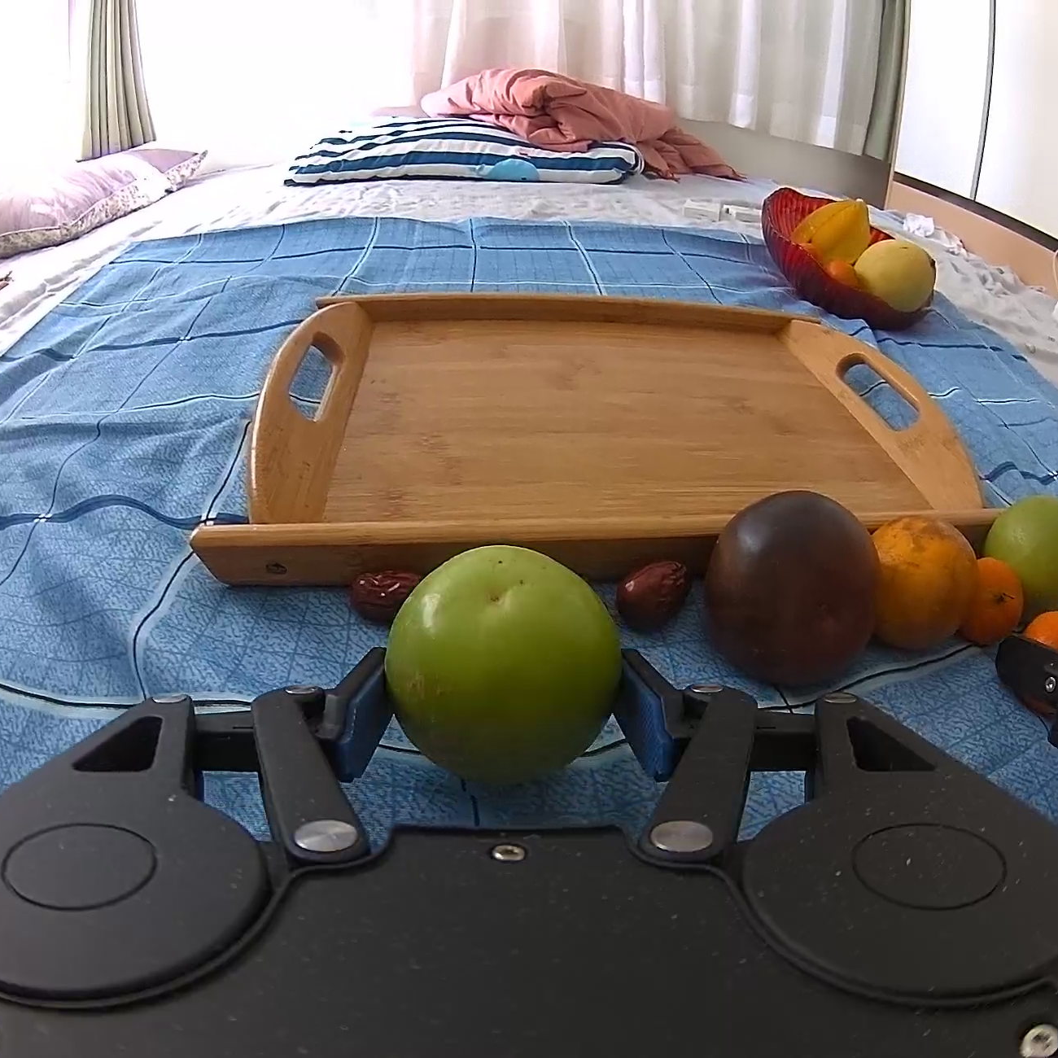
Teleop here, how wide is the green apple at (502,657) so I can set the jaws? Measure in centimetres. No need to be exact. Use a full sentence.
The green apple at (502,657) measures 5 centimetres across.
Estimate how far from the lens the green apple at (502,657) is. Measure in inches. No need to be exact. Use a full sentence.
From the viewpoint of this photo, the green apple at (502,657) is 5 inches away.
